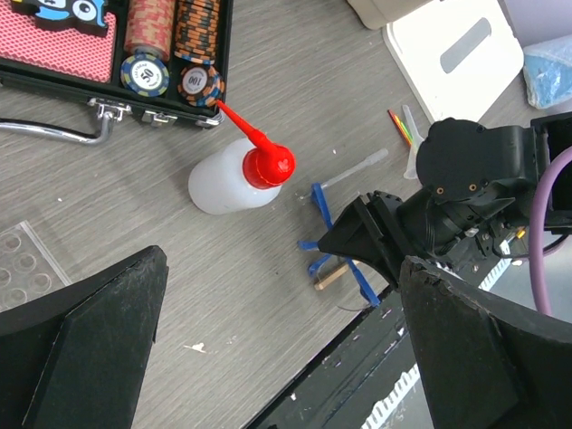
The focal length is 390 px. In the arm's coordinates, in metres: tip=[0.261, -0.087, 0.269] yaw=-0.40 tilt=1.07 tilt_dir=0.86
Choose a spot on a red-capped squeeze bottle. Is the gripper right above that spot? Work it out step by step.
Red-capped squeeze bottle: pixel (238, 177)
Going straight down, the gripper lands at: (155, 259)
Offset right in the image ~ 0.041 m
Offset up in the image ~ 0.064 m
Image right, in the arm's axes = (cos(yaw), sin(yaw)) = (cos(-0.40), sin(-0.40)) = (0.921, -0.389)
Image up, in the arm's axes = (-sin(yaw), cos(yaw)) = (0.389, 0.921)
Move = offset right * image right + offset up * image up = 0.041 * (0.921, -0.389) + 0.064 * (0.389, 0.921) = (0.063, 0.043) m
Goal = tip + move = (0.261, -0.087) + (0.063, 0.043) = (0.324, -0.044) m
Length of the move = sqrt(0.063**2 + 0.043**2) = 0.076 m
Lined up (within 0.02 m)? 0.076 >= 0.02, so no
